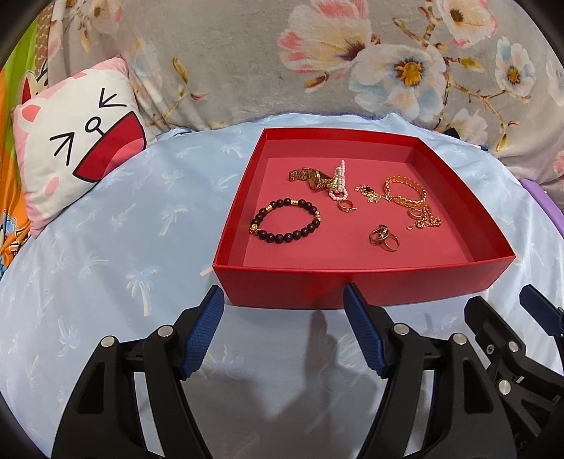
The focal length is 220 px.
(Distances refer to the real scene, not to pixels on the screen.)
**How far is the spot at pixel x=138, y=75 from the spot at pixel x=418, y=285?**
About 0.658 meters.

**Of the spot at pixel x=138, y=75 and the spot at pixel x=336, y=353, which has the smaller depth?**
The spot at pixel x=336, y=353.

**How far is the spot at pixel x=336, y=353 located from the spot at pixel x=406, y=90?**
About 0.479 meters.

**Which sits in front relative to the camera, the spot at pixel x=197, y=274 or the spot at pixel x=401, y=311?**
The spot at pixel x=401, y=311.

**Okay, how far behind the spot at pixel x=349, y=134 does the spot at pixel x=406, y=90 sit?**
About 0.047 meters.

**What depth would a depth sensor at the camera report for the spot at pixel x=418, y=285?**
About 0.121 meters.

